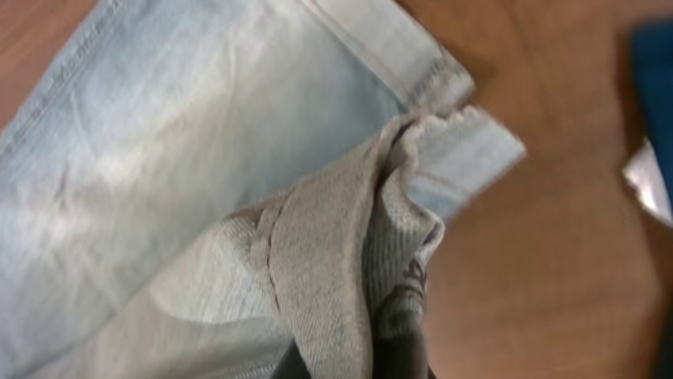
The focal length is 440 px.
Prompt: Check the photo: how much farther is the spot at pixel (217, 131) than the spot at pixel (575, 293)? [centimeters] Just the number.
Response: 4.0

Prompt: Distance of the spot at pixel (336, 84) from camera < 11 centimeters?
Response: No.

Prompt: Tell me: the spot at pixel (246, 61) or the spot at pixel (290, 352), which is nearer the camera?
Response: spot at pixel (290, 352)

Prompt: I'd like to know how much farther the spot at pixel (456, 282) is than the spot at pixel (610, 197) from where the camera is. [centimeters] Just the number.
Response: 3.5

